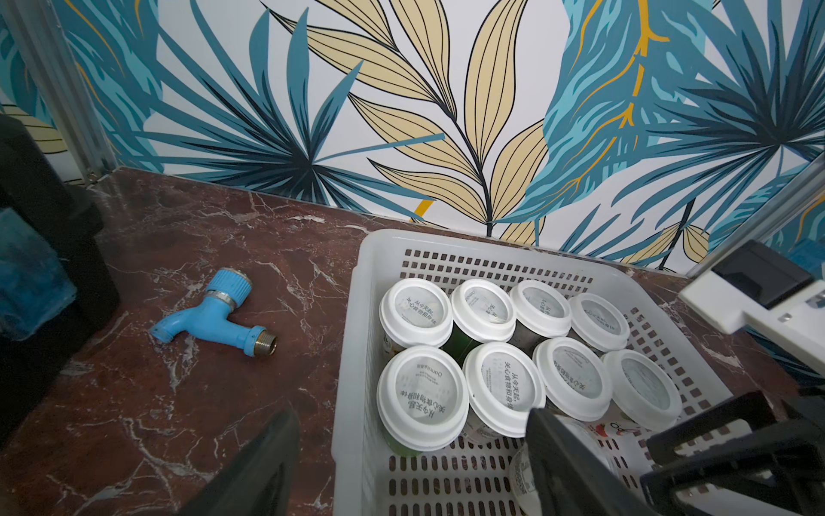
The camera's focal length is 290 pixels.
> The yogurt cup at column 505, row 388, left or right of the fingertips, and how much?
(A) left: 81 mm (B) right: 81 mm
(B) right: 81 mm
> How far am I from the basket at column 453, row 480, measured at the fingertips?
(A) 68 mm (B) 209 mm (C) 38 mm (D) 119 mm
(B) 209 mm
> Fingertips to the small blue fitting at column 204, row 321: how far?
(A) 927 mm (B) 501 mm (C) 146 mm (D) 271 mm
(D) 271 mm
> The yogurt cup at column 505, row 388 — depth?
(A) 1024 mm (B) 250 mm (C) 2073 mm (D) 506 mm
(B) 250 mm
